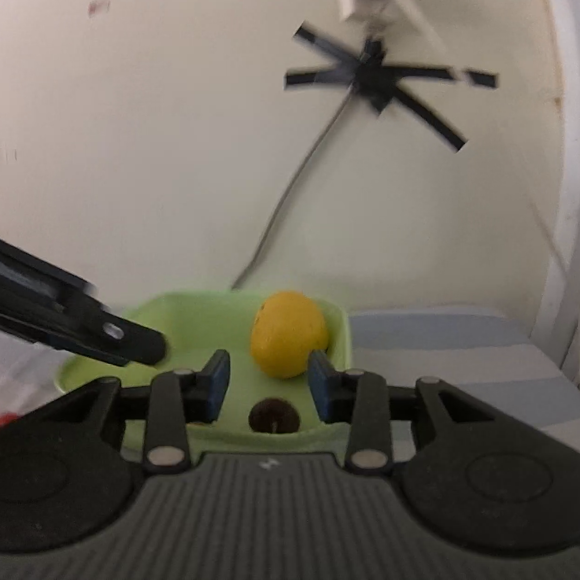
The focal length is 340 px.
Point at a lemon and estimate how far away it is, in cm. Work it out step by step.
Location: (289, 329)
Edge pixels: (257, 364), (315, 303)
Apparent span = sqrt((315 - 257)^2 + (364 - 303)^2) = 84 px
Real span ≈ 6.0 cm
Distance = focal length * real span / apparent span = 340 * 6.0 / 84 = 24.3 cm
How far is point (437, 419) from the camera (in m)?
0.07
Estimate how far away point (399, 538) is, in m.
0.04
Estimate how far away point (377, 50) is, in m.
0.27
